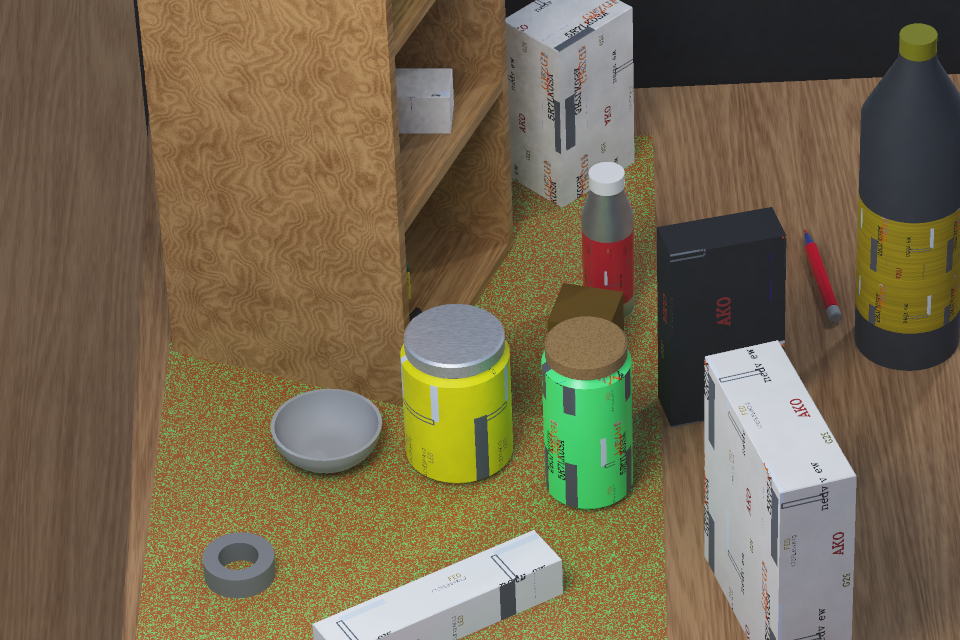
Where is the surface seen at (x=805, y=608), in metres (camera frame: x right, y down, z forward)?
(0.245, 0.217, 3.172)

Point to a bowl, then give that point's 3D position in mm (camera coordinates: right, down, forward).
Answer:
(326, 429), at (-126, 90, 3473)

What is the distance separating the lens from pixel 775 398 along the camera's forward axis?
10.415ft

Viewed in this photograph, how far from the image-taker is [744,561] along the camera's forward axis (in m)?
3.230

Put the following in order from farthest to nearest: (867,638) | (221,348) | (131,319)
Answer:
(131,319)
(221,348)
(867,638)

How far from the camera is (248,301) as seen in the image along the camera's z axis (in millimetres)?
3497

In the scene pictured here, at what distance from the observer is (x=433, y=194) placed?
3649 millimetres

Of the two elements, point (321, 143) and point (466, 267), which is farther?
point (466, 267)

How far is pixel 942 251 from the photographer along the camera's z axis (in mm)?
3445

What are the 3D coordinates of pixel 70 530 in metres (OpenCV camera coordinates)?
(-0.440, 0.226, 4.538)

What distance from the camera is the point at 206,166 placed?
3.422 metres

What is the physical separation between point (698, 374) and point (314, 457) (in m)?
0.321

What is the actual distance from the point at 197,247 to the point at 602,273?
0.343 meters

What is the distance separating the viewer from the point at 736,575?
3.262 m

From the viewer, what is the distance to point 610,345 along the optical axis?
130.55 inches

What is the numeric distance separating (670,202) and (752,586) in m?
0.576

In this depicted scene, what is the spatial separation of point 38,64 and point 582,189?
1.645m

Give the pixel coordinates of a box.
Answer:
(569,93)
